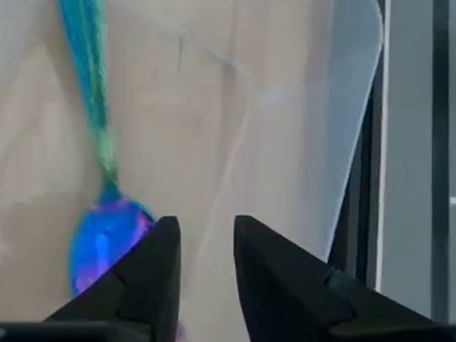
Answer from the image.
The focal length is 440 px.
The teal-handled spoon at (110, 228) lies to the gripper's left.
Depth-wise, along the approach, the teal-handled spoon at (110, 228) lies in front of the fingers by 6.5 cm.
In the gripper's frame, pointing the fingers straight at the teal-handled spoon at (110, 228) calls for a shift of 3.6 cm to the left and 3.7 cm down.
